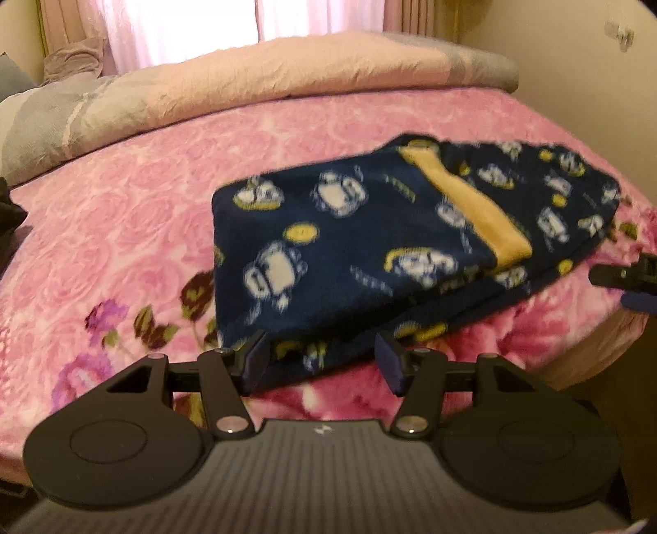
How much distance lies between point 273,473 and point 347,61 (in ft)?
2.912

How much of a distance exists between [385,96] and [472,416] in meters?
0.838

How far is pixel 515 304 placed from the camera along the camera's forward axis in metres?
0.265

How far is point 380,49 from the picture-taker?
0.772 m

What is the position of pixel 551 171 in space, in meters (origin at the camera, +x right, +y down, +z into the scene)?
(0.389, -0.157, 0.398)

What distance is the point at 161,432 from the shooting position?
0.052 meters

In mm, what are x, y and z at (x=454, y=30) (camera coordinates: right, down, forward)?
(956, -1708, 1598)

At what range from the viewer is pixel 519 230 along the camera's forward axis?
0.312 metres

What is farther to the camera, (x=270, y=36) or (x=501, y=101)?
(x=270, y=36)

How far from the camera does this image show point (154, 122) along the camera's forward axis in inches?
25.11

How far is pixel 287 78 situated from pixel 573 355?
2.676ft

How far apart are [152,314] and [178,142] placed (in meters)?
0.462

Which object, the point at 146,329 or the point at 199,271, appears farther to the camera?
the point at 199,271

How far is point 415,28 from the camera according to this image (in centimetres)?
157.3

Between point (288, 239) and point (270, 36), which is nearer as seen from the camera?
point (288, 239)

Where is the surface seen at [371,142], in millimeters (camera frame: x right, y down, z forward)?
(87, -219, 523)

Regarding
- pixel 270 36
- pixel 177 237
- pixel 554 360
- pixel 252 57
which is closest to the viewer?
pixel 554 360

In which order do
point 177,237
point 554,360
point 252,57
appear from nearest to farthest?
point 554,360 < point 177,237 < point 252,57

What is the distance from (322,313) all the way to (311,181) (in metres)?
0.160

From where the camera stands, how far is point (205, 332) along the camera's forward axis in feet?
0.862

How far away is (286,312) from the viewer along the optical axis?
23.2 cm

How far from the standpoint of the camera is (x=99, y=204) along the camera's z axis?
43.3cm

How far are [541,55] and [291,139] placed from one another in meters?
1.818
